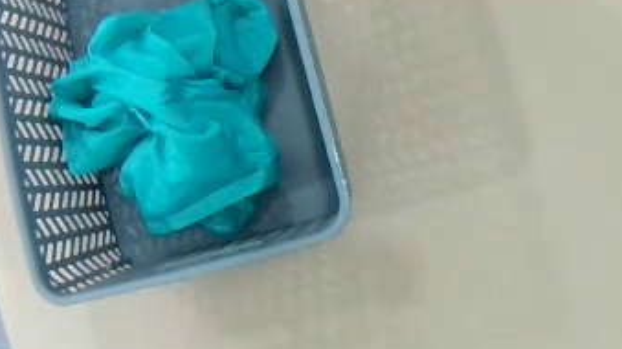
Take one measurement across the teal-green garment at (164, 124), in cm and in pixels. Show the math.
Actual size: about 16.2 cm
Opposite edges: (164, 11), (164, 232)
Size in pixels = 232 - 11 = 221 px
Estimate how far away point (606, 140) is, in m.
0.503
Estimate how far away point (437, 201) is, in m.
0.514
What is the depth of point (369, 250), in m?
0.519
